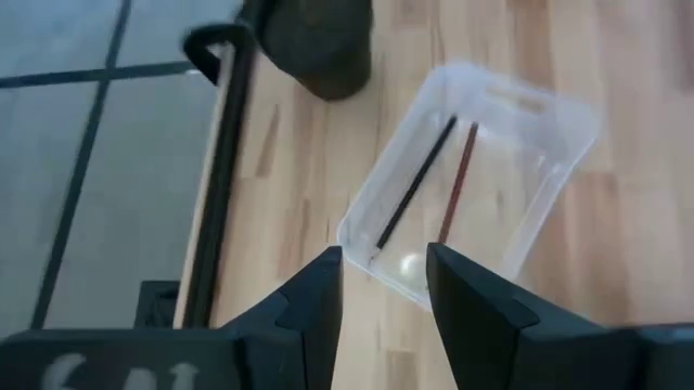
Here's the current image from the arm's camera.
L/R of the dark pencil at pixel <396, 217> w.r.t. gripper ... Right.
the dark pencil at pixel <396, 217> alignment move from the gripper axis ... Right by 3.6 centimetres; down by 8.5 centimetres.
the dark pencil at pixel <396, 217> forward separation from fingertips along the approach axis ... 23.3 centimetres.
